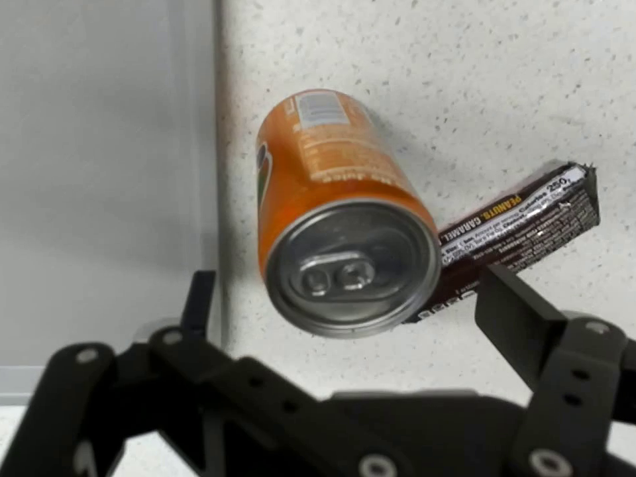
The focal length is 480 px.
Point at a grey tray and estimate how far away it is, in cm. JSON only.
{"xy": [21, 118], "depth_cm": 22.1}
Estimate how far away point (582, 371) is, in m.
0.091
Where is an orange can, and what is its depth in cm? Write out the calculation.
Location: (348, 232)
Opposite edges: (259, 262), (403, 173)
Apparent span = sqrt((403 - 259)^2 + (262 - 173)^2) = 169 px
Physical span ≈ 5.2 cm
Depth = focal length * physical span / apparent span = 480 * 5.2 / 169 = 14.8 cm
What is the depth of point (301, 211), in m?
0.138
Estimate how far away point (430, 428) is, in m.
0.085
